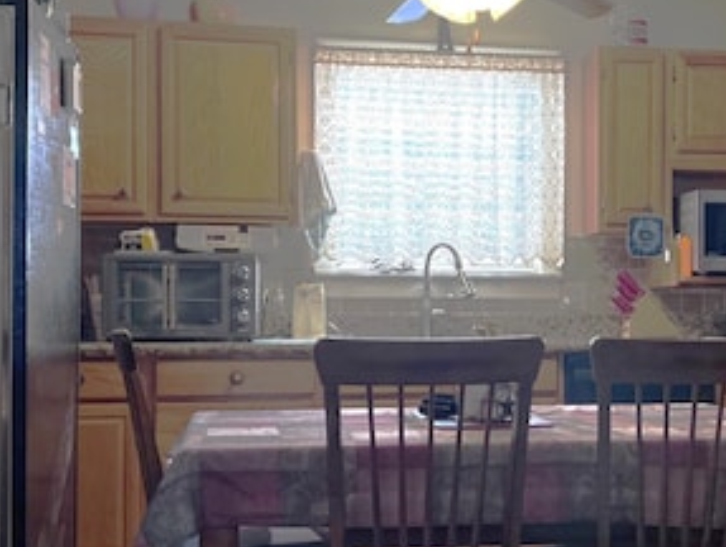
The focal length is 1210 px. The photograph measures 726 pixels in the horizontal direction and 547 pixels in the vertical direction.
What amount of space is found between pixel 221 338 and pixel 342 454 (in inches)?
93.8

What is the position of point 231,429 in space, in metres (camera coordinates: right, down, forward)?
(-0.29, 0.35, 2.78)

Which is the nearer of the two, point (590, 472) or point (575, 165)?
point (590, 472)

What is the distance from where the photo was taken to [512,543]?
7.53ft

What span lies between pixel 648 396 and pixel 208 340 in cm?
164

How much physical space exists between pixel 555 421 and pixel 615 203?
233cm

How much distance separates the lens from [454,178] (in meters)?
5.27

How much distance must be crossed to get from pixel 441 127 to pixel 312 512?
3.13 meters

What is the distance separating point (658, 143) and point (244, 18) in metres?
1.82

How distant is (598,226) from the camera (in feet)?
16.6

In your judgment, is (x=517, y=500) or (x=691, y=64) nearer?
(x=517, y=500)

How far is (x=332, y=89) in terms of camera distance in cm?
525

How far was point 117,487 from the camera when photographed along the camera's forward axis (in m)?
4.43

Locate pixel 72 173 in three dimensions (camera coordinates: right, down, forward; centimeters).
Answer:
(-76, -26, 336)

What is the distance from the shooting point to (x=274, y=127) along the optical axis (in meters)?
4.85

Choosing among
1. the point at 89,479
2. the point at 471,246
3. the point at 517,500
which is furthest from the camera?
the point at 471,246

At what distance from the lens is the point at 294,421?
9.50 feet

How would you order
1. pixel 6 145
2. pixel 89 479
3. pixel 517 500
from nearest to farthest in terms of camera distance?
pixel 517 500 → pixel 6 145 → pixel 89 479

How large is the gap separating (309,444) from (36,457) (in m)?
0.77

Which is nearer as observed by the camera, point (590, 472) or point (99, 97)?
point (590, 472)

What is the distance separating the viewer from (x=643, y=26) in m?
5.05

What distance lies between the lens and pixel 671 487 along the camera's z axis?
2.43m

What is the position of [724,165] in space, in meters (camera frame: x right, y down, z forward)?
(1.53, -0.46, 4.99)
